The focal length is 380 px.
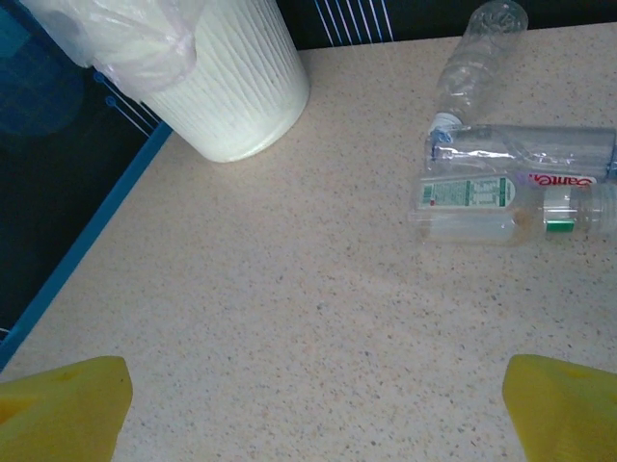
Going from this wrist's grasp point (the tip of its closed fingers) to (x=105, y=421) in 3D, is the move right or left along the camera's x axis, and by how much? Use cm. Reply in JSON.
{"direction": "left", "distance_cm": 4.7}

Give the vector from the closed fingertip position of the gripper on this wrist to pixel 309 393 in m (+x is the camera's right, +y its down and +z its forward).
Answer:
(-0.001, 0.115, 0.262)

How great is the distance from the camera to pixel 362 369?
0.346 metres

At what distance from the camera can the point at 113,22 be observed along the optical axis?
0.382m

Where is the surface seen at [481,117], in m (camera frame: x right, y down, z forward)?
(0.198, -0.135, 0.432)

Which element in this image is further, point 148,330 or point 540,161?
point 148,330

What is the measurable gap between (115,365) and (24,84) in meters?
0.694

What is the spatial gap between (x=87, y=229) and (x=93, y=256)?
0.083 m

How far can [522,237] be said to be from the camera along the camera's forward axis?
0.338 metres

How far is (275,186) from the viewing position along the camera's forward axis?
51.9 centimetres

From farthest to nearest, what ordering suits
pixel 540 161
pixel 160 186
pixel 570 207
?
1. pixel 160 186
2. pixel 540 161
3. pixel 570 207

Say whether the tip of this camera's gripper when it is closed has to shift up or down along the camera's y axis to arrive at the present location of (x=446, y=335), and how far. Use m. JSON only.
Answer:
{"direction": "down", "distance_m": 0.054}

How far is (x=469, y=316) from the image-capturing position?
33.0 cm

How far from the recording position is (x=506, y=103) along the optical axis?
0.428m

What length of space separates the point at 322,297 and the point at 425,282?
0.107 m

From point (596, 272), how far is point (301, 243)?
0.933 ft

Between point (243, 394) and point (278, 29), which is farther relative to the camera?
point (278, 29)

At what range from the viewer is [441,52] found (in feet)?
1.693

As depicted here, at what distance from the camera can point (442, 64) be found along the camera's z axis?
1.650 feet

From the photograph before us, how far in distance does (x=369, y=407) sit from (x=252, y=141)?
0.388m

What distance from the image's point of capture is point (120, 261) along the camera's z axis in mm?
583

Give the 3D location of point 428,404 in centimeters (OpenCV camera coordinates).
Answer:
(9.8, 14.0, 30.9)

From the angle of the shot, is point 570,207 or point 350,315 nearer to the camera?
point 570,207

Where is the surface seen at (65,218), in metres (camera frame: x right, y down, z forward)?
(-0.439, -0.030, 0.670)

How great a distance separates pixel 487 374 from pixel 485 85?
11.82 inches

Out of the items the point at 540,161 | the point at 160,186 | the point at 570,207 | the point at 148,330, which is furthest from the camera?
the point at 160,186

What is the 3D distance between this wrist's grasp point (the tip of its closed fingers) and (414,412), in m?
0.259
